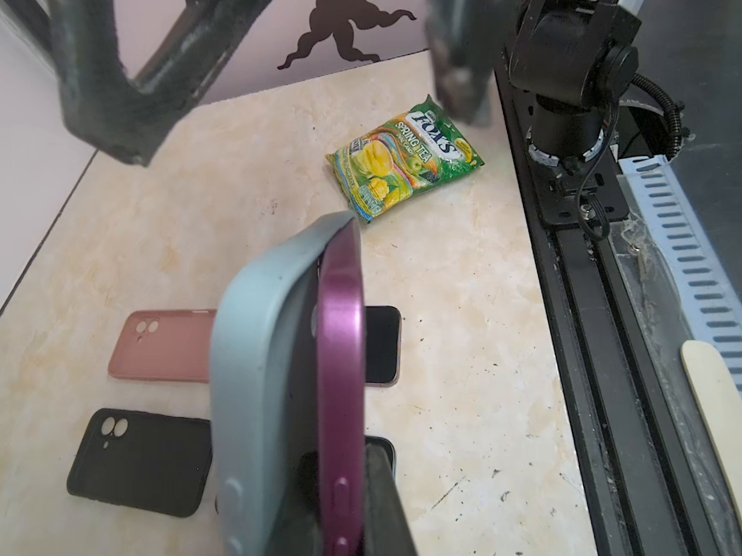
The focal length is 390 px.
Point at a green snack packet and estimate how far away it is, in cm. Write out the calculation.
Pixel: (409, 156)
Edge pixels: (345, 194), (457, 129)
Apparent size = sqrt((457 - 345)^2 + (194 - 129)^2) = 129 px
Physical size: about 14.8 cm
Distance from the camera = focal length * physical size / apparent size = 390 * 14.8 / 129 = 44.7 cm
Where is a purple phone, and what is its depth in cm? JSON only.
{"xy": [339, 338], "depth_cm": 6.1}
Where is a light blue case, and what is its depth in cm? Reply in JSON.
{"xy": [262, 343], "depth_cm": 6.2}
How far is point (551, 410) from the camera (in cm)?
29.6
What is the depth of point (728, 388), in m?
0.264
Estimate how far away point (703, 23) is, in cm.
45.1
